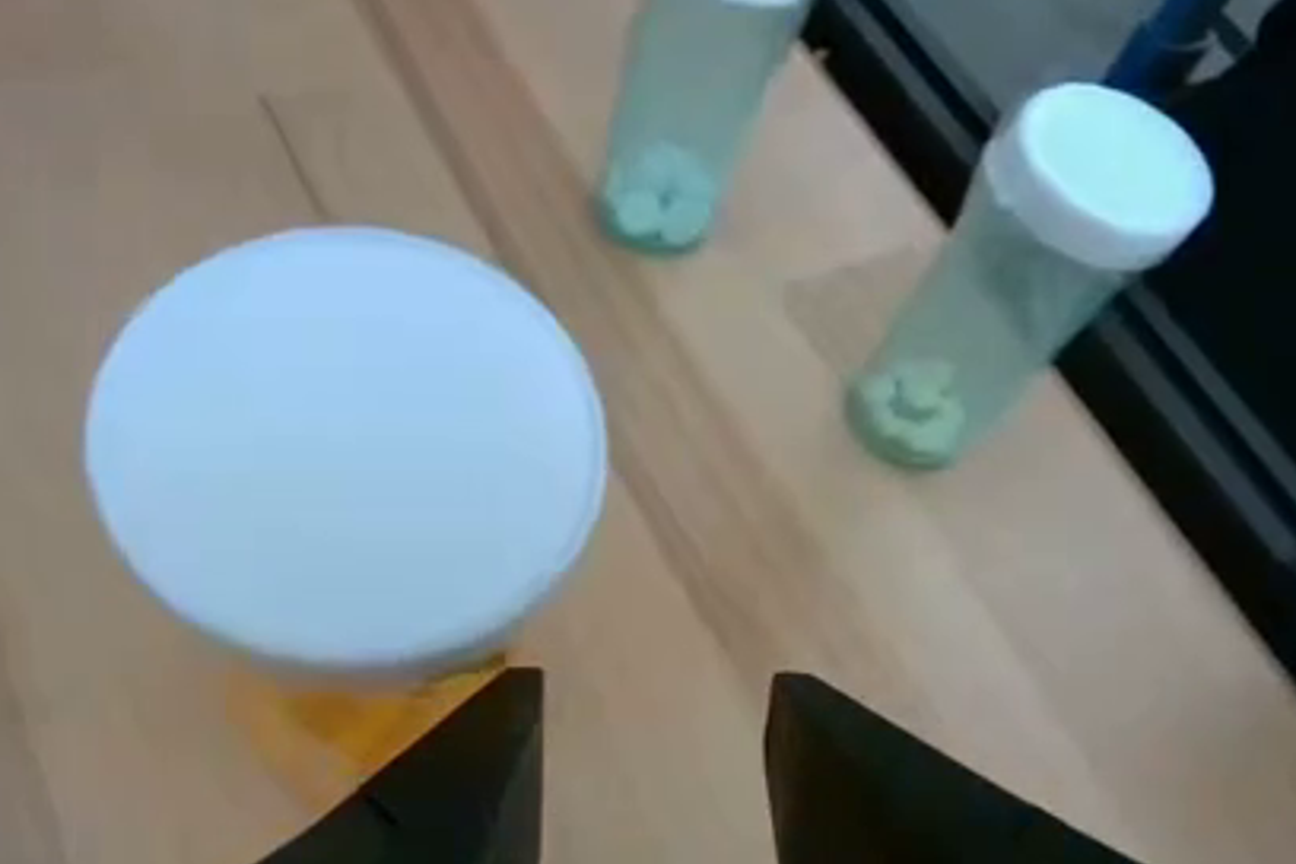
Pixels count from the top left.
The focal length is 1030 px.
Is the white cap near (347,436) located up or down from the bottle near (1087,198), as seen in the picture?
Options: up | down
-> down
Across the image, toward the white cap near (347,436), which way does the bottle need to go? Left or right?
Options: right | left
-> left
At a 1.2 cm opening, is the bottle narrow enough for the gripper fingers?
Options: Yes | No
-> No
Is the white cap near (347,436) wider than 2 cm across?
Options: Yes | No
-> Yes
